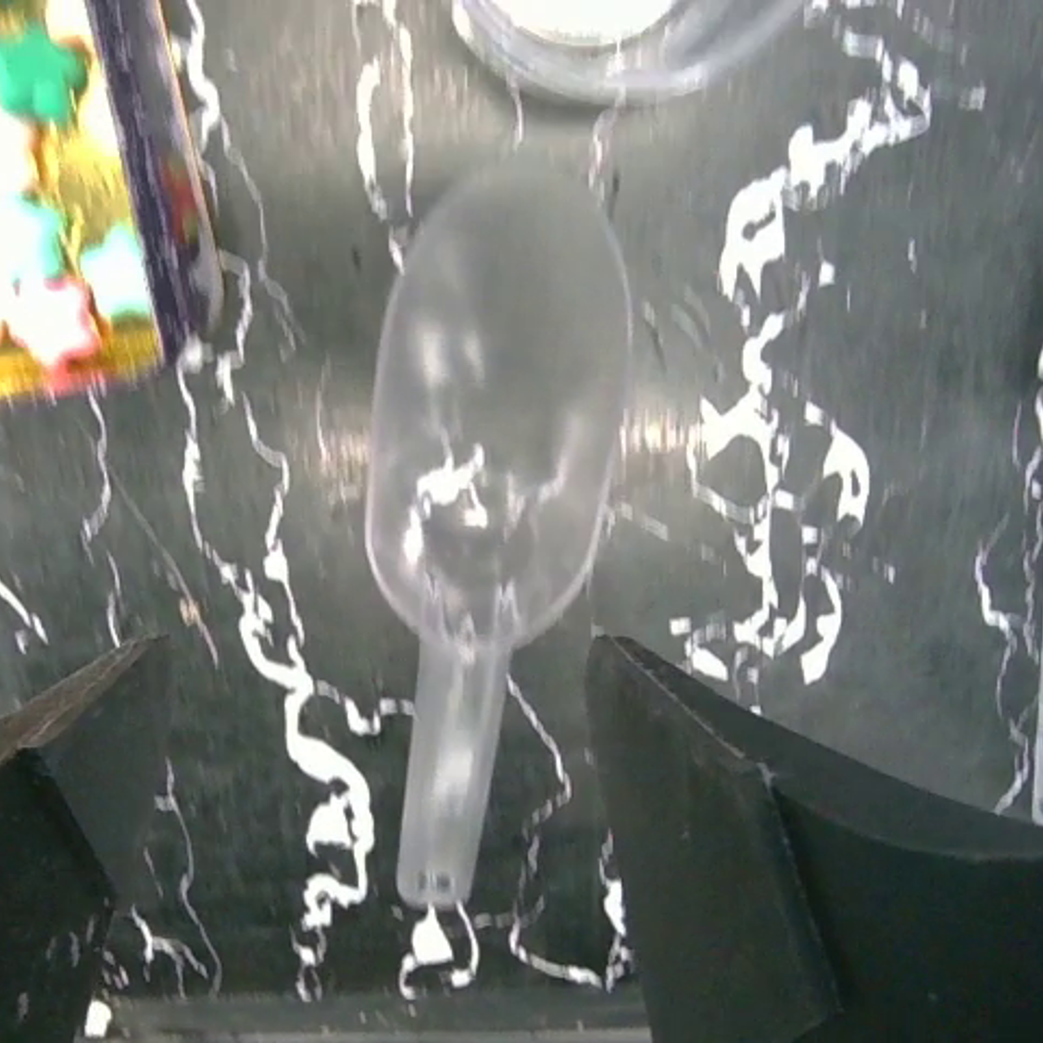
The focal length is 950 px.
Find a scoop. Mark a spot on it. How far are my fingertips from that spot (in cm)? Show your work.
Where the fingertips would meet: pixel (378, 652), depth ≈ 14.9 cm
Scoop: pixel (507, 324), depth ≈ 25.9 cm
Forward = object depth − fingertip depth = 25.9 − 14.9 = 11.0 cm
Right of the fingertips ≈ 3.4 cm
Down from the fingertips ≈ -7.6 cm
Straight-line distance = √(forward² + right² + down²) = √(11.0² + 3.4² + (-7.6)²) = 13.8 cm
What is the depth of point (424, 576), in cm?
28.7
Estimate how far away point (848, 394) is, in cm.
26.2
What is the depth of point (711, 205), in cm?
24.5
